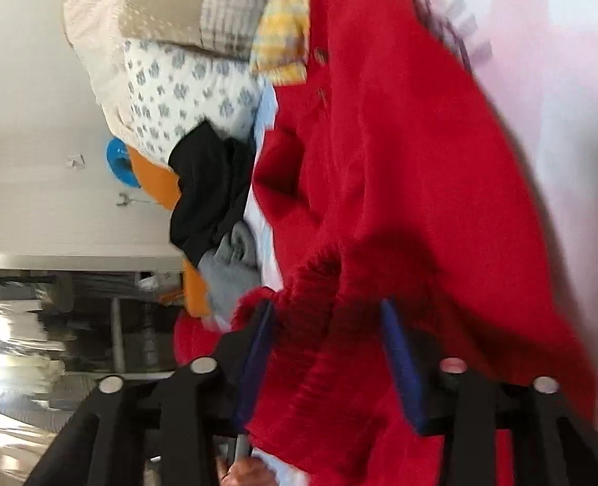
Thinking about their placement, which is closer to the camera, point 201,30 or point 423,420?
point 423,420

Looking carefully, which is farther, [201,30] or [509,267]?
[201,30]

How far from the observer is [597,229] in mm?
70

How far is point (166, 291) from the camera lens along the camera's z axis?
230.3 cm

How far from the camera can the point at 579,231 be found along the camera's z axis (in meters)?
0.08

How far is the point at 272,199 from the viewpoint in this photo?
13.01 inches

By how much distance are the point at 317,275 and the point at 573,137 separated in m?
0.12

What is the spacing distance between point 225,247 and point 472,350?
0.60 metres

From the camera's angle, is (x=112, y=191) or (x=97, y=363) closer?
(x=112, y=191)

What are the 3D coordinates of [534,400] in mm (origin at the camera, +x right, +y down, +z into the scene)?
(57, 41, 56)

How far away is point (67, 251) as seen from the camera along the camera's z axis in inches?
54.33

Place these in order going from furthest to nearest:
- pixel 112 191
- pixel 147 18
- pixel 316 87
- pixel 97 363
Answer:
1. pixel 97 363
2. pixel 112 191
3. pixel 147 18
4. pixel 316 87

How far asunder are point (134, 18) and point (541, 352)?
0.73 m

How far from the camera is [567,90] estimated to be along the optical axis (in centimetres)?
7.3

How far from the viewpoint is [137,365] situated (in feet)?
8.49

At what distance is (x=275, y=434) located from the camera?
0.421 ft

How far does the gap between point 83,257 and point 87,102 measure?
80.8 cm

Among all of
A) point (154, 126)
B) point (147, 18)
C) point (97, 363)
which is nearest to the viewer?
point (147, 18)

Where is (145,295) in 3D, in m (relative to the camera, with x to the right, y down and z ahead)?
(-1.476, 0.515, 2.776)

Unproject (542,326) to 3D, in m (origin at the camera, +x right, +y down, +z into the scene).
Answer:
(0.086, 0.032, 0.087)

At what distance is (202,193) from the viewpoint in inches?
27.99

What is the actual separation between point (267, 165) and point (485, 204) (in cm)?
28.0

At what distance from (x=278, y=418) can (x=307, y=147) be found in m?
0.29
